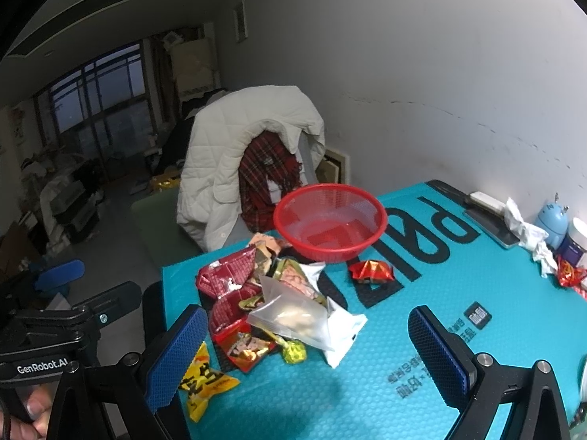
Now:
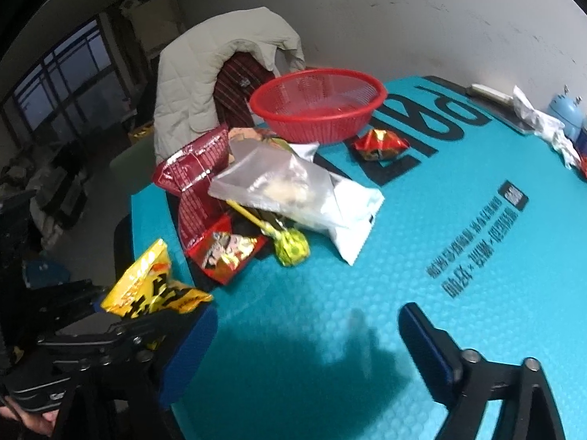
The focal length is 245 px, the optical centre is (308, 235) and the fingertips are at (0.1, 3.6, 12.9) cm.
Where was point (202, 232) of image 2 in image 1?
[227, 325]
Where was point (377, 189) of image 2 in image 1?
[362, 314]
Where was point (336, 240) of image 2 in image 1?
[325, 352]
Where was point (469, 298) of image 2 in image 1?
[414, 399]
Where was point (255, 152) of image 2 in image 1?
[279, 297]
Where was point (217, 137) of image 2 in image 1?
[247, 257]
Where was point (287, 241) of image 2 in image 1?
[292, 349]
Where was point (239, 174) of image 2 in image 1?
[267, 310]
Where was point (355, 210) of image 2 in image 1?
[342, 333]
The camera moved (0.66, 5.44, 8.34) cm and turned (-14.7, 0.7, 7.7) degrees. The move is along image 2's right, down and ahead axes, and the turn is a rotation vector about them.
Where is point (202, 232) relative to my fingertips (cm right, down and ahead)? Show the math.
Same point in image 1: (227, 325)
Lens distortion: too large to triangulate
Estimated depth ≈ 21.9 cm
Right of the camera ≈ -10.2 cm
Down from the camera ≈ -0.3 cm
Offset = (right, down, depth) − fingertips = (-10.2, -0.3, 21.9) − (0.1, 3.6, 12.9) = (-10.3, -3.9, 9.0) cm
Would closing now pinch that exact spot? no
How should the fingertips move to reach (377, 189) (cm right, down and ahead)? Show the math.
Same point in image 1: (362, 314)
Lens distortion: too large to triangulate
Estimated depth ≈ 21.5 cm
Right of the camera ≈ 6.3 cm
Down from the camera ≈ -4.2 cm
Offset = (right, down, depth) − fingertips = (6.3, -4.2, 21.5) − (0.1, 3.6, 12.9) = (6.2, -7.8, 8.6) cm
Would closing now pinch that exact spot? no
